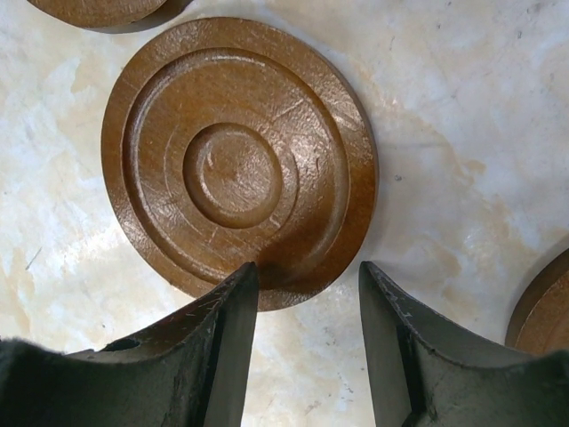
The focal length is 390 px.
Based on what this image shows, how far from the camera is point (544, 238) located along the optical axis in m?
0.123

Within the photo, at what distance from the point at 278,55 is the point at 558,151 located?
0.312 feet

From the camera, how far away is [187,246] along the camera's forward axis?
6.39 inches

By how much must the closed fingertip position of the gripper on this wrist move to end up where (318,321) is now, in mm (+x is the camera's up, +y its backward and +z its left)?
(-24, -14, -5)

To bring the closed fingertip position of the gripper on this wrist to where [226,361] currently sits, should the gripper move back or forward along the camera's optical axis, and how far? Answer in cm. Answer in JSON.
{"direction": "back", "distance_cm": 5.8}

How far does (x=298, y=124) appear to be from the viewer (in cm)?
13.2

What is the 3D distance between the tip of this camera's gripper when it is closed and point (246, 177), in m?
0.042

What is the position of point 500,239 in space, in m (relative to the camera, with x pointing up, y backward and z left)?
(-0.009, -0.128, -0.076)

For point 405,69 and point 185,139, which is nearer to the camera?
point 405,69

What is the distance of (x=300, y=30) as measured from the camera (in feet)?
0.429

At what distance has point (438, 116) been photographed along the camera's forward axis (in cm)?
12.4

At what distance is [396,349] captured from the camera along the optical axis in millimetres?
84

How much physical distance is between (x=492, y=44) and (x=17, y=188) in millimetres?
213

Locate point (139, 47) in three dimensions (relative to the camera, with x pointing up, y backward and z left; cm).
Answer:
(6.4, -15.2, 5.5)

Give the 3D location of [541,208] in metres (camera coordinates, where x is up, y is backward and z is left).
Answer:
(0.002, -0.121, -0.086)

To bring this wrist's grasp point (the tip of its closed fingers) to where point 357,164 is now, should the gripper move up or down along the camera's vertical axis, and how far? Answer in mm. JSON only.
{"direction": "up", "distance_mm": 38}

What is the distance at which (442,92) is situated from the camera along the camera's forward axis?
0.398 feet

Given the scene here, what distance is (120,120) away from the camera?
0.151 m

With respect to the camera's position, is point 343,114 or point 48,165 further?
point 48,165

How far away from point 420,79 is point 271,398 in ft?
0.505

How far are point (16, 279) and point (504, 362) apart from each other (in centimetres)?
23.7

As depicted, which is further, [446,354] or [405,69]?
[405,69]

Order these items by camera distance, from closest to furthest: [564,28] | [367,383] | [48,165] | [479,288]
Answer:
[564,28] < [479,288] < [367,383] < [48,165]

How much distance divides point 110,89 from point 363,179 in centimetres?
10.9

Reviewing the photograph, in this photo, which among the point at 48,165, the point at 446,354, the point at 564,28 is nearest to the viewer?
the point at 446,354

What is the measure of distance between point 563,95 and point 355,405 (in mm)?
146

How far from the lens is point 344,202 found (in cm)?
13.4
